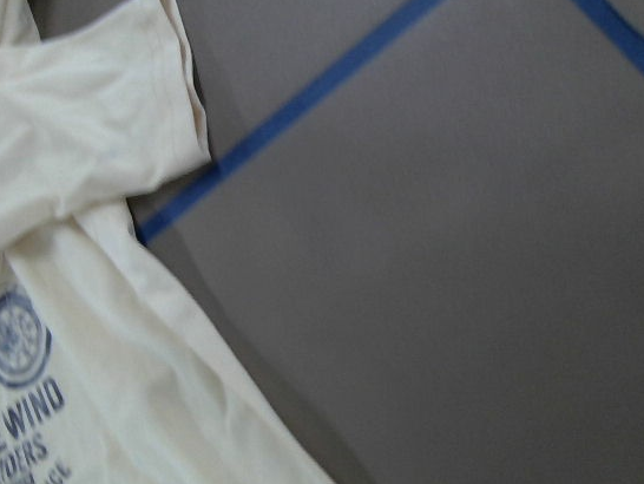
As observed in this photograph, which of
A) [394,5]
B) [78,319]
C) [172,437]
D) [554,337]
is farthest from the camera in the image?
[78,319]

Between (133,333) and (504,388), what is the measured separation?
0.536ft

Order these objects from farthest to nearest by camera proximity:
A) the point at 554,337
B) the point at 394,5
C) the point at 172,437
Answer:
the point at 172,437
the point at 394,5
the point at 554,337

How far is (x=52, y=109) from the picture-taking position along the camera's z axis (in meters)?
0.257

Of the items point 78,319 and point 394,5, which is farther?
point 78,319

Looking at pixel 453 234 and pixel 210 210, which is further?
pixel 210 210

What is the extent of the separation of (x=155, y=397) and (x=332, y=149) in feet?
0.444

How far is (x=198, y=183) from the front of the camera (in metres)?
0.248

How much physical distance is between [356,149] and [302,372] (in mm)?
93

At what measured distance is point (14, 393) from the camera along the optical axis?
0.279 m

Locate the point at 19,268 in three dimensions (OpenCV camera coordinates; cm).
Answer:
(-15.6, 1.4, 28.1)

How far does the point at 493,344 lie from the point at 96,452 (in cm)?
18.8

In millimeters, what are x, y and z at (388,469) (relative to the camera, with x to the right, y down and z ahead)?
(25, 86, 207)

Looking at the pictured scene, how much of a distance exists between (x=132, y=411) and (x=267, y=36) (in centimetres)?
18.0

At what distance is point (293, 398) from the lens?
8.79 inches

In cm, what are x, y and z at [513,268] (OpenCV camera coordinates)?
(6.9, 1.0, 19.6)

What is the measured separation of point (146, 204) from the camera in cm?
25.8

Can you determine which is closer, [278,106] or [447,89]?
[447,89]

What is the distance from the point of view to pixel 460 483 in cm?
19.8

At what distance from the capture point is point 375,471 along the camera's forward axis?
0.686ft

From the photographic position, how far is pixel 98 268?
26.3 cm

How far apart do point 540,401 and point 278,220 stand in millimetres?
122

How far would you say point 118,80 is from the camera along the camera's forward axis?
0.263m
